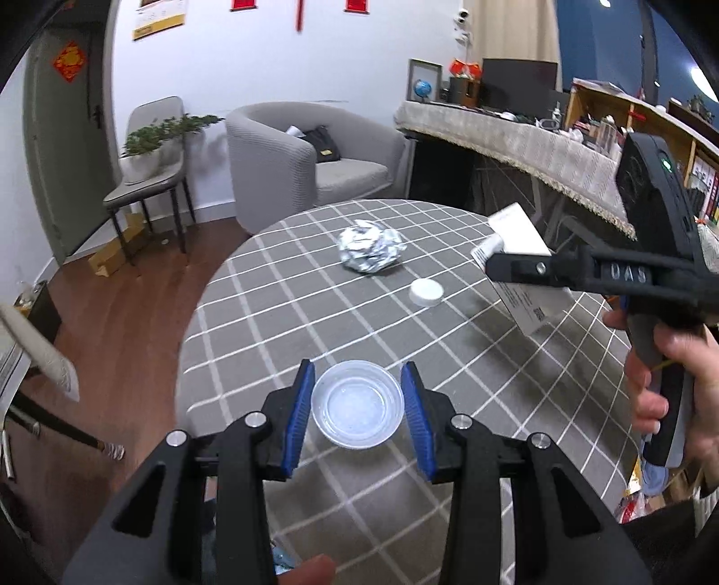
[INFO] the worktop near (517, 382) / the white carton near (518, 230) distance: 113 mm
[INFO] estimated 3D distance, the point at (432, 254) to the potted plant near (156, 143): 1244 mm
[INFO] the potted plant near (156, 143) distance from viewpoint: 813 mm
